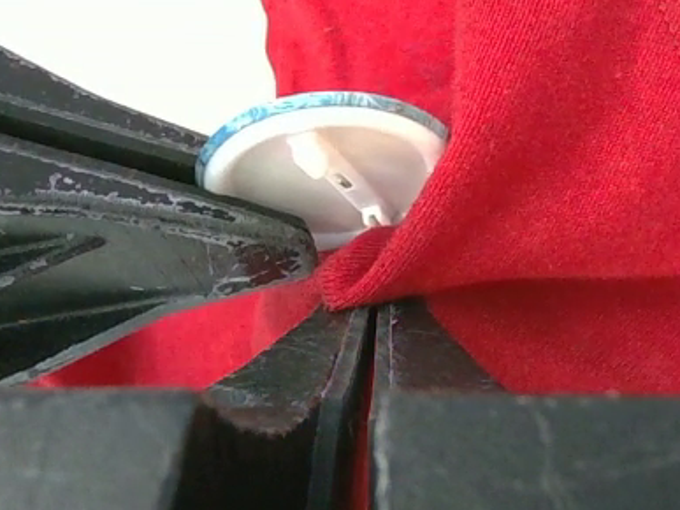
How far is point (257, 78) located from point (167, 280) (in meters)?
0.176

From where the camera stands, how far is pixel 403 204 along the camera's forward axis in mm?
117

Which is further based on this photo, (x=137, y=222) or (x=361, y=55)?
(x=361, y=55)

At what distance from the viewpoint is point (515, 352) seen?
0.161 metres

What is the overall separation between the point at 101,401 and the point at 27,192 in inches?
2.70

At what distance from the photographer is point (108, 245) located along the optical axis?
10.9cm

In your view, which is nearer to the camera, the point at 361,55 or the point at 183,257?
the point at 183,257

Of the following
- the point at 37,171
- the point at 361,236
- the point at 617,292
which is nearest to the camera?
the point at 37,171

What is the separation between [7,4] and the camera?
1.344ft

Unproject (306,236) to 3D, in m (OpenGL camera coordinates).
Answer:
(-0.005, 0.003, -0.117)

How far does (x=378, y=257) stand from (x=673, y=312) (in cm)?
8.4

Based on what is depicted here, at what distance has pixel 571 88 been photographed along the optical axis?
0.107 meters

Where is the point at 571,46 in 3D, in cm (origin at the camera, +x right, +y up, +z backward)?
(3.7, 3.3, -10.5)

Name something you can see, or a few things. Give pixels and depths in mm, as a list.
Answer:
- dark-red T-shirt [621, 120]: 114 mm

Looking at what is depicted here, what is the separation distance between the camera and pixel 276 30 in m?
0.261

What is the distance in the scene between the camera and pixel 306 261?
120 mm

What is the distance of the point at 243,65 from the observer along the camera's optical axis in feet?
0.929

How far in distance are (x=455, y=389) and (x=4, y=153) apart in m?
0.067
